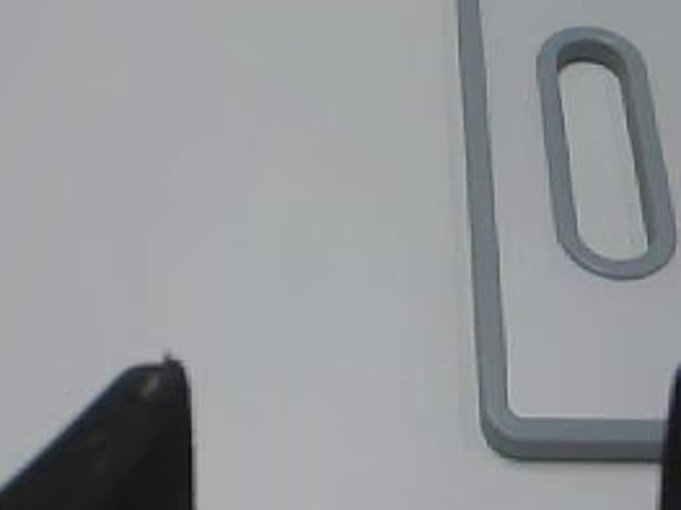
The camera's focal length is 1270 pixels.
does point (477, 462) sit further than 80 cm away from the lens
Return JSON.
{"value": false}

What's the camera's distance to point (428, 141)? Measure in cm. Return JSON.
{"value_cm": 45.2}

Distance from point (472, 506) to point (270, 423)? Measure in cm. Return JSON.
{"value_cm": 6.5}

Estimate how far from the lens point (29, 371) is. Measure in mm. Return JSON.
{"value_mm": 402}

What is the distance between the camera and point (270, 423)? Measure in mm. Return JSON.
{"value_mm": 391}

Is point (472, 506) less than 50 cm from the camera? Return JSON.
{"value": true}

